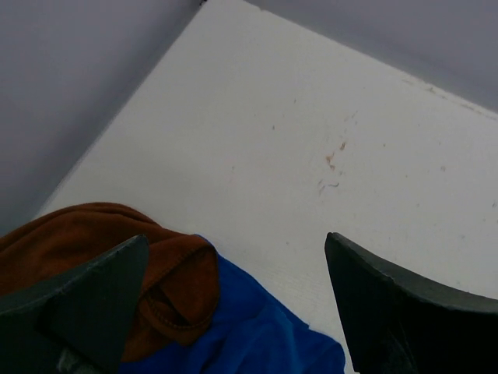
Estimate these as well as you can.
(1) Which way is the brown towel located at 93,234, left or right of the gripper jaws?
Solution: Easy: left.
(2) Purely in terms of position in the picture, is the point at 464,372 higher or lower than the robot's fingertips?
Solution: The point at 464,372 is lower in the picture.
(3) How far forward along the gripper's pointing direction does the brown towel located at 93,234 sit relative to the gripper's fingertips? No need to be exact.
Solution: About 4 inches.
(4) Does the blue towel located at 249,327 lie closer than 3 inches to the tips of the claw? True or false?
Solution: False
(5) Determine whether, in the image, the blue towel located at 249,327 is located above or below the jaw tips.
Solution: The blue towel located at 249,327 appears below the jaw tips in the image.
